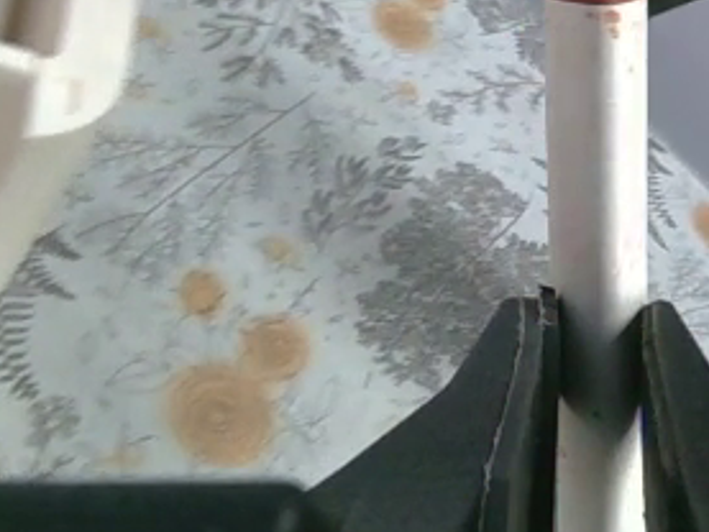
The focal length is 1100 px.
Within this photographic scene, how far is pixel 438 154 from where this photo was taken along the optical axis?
607 mm

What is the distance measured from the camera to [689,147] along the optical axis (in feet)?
2.566

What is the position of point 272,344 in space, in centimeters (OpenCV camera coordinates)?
(-3.2, 3.3, 49.8)

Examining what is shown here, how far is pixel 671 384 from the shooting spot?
0.343 feet

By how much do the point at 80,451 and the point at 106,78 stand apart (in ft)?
0.765

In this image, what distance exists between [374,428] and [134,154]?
6.35 inches

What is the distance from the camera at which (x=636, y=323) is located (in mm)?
140

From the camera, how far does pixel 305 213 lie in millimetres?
544

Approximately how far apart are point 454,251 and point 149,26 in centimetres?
18.5

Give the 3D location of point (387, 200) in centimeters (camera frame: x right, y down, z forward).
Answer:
(1.9, -3.3, 57.2)

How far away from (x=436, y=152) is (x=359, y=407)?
0.169 meters

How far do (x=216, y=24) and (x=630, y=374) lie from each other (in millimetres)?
475

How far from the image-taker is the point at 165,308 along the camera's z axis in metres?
0.484

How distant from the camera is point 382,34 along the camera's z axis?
0.638 m

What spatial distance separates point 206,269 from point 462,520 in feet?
1.422

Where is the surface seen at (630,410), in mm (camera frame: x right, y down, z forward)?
(36, 19, 143)

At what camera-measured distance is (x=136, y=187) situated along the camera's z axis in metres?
0.510

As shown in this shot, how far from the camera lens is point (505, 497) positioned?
83 mm
